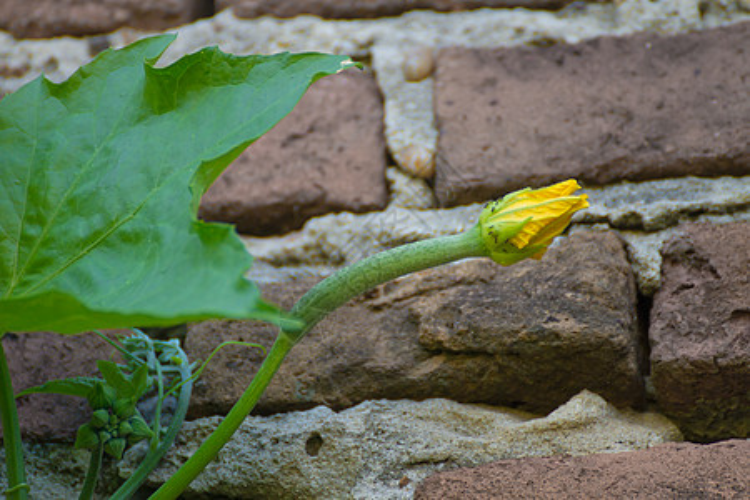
Q1. Report the point-to-point distance between the yellow flower at <529, 220> and the weathered brick at <452, 339>. (Unit: centimeters)
A1. 12.0 cm.

Q2. How far from the camera would you say the green leaf at <64, 387> is (centimeters)?
A2. 56.2 cm.

Q3. Please report the distance between the lens and the yellow flower. (Unit: centimeters)
A3. 50.9 cm.

Q4. Judging from the image, how far is the point at <464, 64> from the green leaf at <64, 387> (centimeters)?
A4. 29.2 cm.

